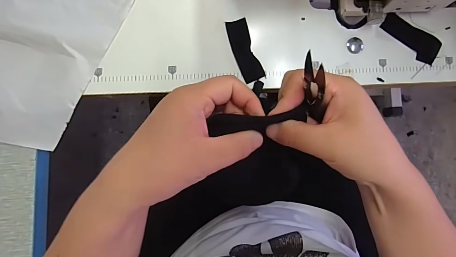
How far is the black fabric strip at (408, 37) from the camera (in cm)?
40.9
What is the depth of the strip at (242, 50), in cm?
39.4
